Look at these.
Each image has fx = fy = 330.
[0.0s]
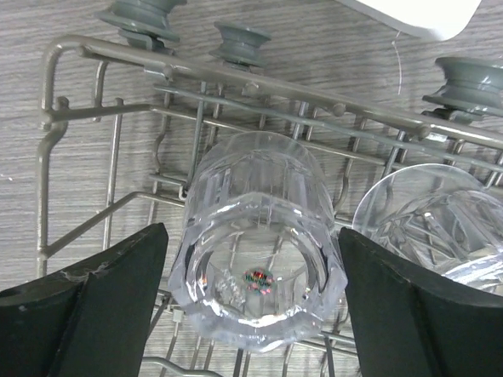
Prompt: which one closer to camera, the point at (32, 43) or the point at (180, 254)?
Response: The point at (180, 254).

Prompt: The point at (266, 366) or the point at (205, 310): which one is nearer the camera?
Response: The point at (205, 310).

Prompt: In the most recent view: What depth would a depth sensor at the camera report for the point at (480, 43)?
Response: About 17.9 cm.

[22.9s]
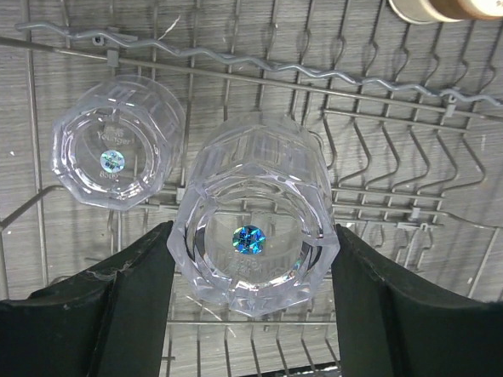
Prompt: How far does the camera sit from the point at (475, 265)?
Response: About 38.4 cm.

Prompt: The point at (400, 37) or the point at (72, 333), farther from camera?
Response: The point at (400, 37).

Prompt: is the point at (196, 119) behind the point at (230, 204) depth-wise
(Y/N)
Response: Y.

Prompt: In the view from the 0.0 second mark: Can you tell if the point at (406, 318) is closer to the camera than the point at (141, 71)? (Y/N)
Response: Y.

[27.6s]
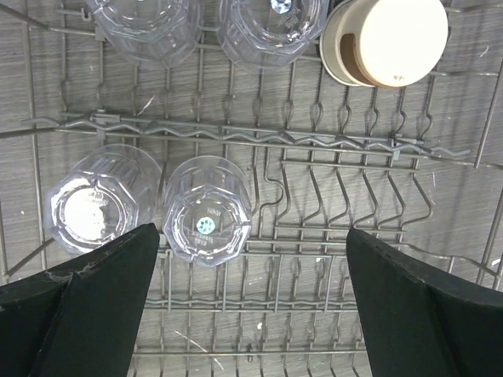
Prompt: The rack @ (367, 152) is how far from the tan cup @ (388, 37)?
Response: About 13.2 cm.

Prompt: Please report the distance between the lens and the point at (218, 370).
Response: About 39.5 cm.

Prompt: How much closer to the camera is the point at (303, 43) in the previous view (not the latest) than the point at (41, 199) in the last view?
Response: 5.3 cm.

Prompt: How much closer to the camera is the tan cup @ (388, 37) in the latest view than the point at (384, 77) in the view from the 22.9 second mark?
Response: 6.1 cm.

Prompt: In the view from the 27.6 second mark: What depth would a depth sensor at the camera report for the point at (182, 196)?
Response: About 24.5 cm.

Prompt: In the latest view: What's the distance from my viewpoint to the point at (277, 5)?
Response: About 21.6 cm.

